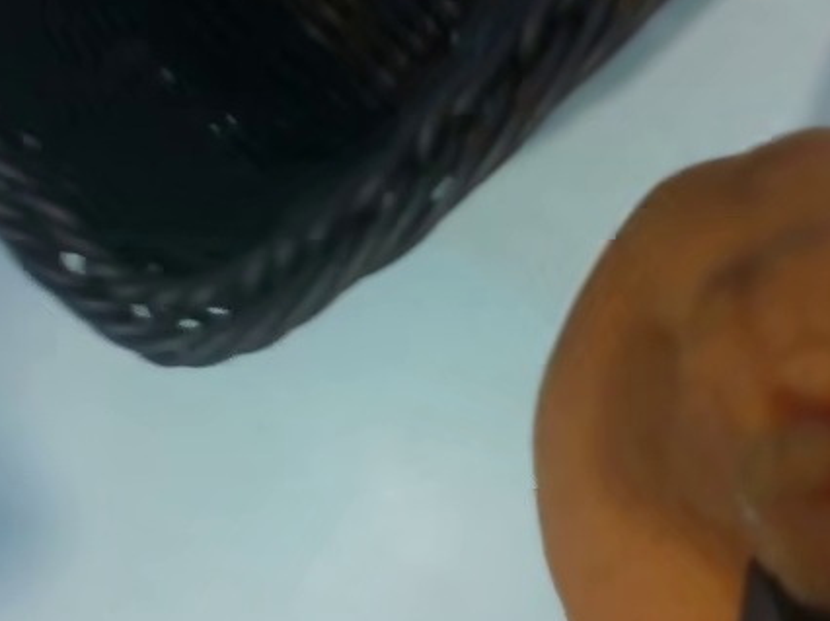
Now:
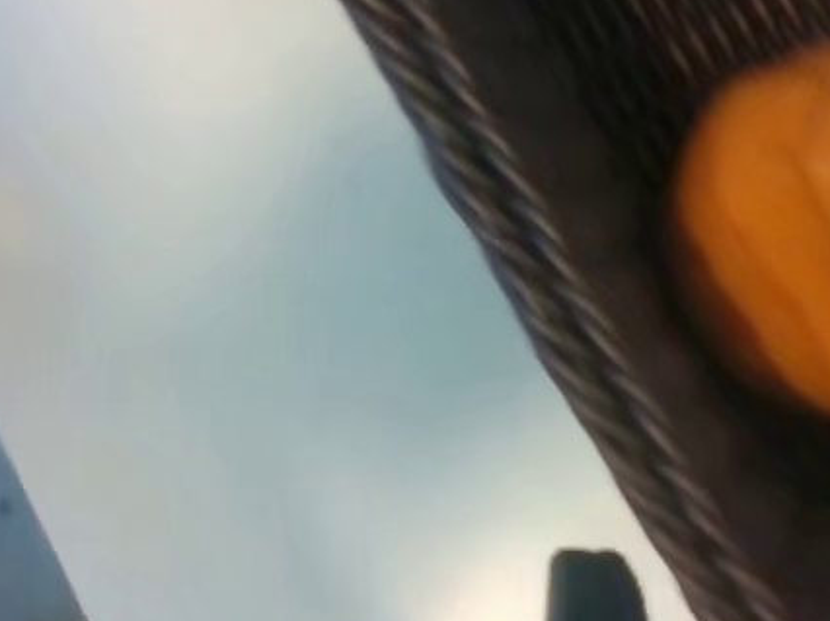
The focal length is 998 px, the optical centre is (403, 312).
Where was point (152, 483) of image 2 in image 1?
out of view
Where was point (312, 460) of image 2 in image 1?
out of view
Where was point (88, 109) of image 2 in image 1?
out of view
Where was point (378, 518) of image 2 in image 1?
out of view
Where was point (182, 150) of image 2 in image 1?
out of view
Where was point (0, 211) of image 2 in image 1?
out of view
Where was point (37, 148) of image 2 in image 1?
out of view
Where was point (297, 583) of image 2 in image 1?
out of view
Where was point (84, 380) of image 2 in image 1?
out of view
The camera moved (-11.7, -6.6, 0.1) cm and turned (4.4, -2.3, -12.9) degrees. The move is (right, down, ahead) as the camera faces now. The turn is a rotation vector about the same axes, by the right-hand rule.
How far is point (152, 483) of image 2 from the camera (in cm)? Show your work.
Same point in image 1: out of view, so can't triangulate
Estimated depth ~ 34.0 cm
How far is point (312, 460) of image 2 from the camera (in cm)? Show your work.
Same point in image 1: out of view, so can't triangulate
Estimated depth ~ 32.6 cm
